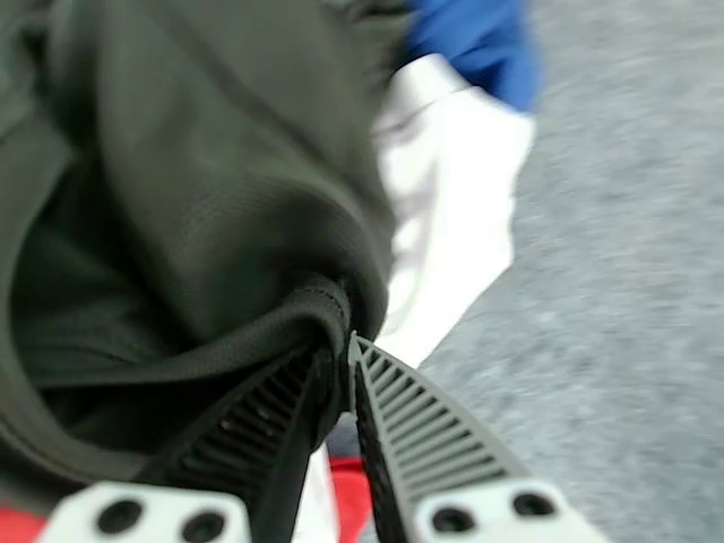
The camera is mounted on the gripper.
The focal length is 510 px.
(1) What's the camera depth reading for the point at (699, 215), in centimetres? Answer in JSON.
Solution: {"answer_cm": 22.3}
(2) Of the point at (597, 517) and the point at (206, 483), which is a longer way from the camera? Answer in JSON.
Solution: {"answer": "point at (597, 517)"}
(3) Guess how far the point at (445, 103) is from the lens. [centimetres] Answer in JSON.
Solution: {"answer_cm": 19.4}
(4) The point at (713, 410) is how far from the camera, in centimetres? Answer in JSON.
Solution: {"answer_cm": 22.2}
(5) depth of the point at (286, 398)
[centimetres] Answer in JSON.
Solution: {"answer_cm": 10.6}
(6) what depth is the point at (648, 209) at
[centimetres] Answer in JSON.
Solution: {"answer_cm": 22.3}
